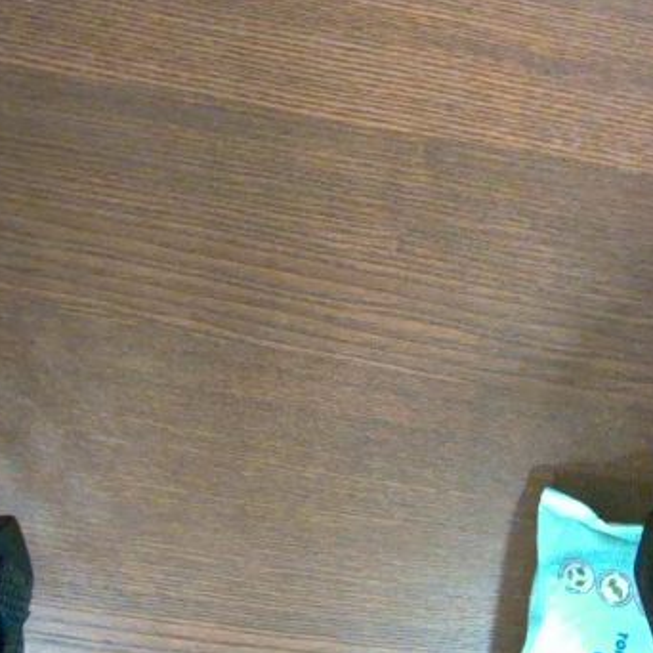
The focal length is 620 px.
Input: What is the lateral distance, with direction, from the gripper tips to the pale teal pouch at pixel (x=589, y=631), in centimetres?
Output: 11.0 right
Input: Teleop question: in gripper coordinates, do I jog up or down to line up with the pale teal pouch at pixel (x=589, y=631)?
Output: down
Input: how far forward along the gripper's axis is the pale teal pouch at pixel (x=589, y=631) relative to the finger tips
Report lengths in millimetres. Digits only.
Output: 112
